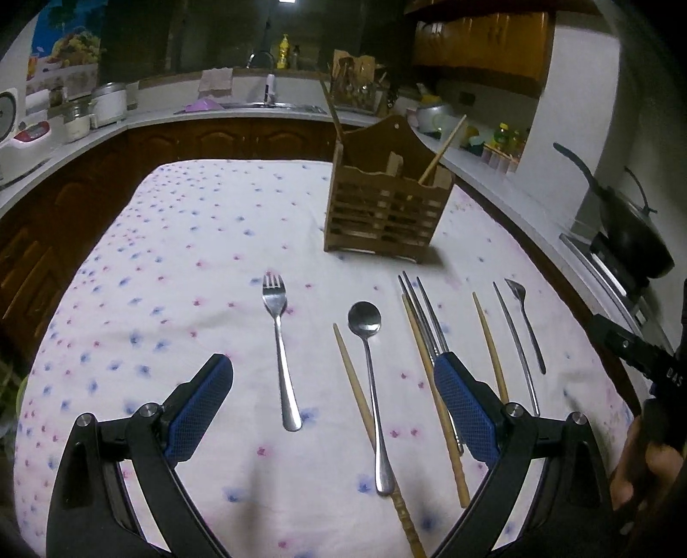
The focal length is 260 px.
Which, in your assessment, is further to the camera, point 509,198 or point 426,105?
point 426,105

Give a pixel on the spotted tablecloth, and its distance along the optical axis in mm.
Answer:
(180, 240), 312 mm

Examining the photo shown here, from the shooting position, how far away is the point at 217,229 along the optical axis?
342 mm

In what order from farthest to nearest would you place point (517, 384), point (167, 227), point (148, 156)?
point (148, 156) > point (167, 227) > point (517, 384)

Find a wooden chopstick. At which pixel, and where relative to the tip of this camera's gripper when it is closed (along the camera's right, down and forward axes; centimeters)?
[356, 386], offset (2.2, 5.3, 7.9)

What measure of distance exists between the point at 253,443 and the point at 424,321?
0.686ft

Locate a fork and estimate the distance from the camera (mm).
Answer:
(281, 348), 226 mm

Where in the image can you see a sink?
[264, 106]

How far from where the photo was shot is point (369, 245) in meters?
0.34

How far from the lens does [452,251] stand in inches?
15.82

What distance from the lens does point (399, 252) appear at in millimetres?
352

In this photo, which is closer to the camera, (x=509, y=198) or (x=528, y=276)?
(x=528, y=276)

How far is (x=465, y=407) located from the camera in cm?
7.8

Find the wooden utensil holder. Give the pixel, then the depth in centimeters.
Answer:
(384, 210), 30.9 centimeters

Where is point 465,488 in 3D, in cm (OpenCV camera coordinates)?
(10.8, 16.6, 14.3)

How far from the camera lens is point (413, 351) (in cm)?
24.6

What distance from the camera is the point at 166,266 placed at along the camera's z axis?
27.3cm

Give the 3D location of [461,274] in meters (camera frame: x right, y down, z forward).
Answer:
(0.193, -0.012, 0.358)

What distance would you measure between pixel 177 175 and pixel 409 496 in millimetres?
639

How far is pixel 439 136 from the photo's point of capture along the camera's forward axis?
1.16m

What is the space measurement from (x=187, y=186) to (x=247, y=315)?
0.35 m

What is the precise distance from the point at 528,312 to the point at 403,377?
25.5cm
